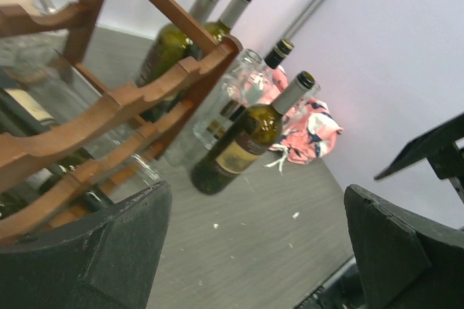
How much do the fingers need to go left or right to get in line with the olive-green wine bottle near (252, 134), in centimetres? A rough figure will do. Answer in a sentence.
In the left-right direction, the olive-green wine bottle near (252, 134) is displaced from the claw by 1 centimetre left.
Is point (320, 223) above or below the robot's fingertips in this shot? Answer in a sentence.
In the shot, point (320, 223) is below the robot's fingertips.
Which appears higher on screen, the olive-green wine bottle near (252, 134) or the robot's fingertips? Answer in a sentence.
The olive-green wine bottle near (252, 134) is higher in the photo.
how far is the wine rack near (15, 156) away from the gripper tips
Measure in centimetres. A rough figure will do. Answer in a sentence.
The gap from the gripper tips to the wine rack is around 12 centimetres.
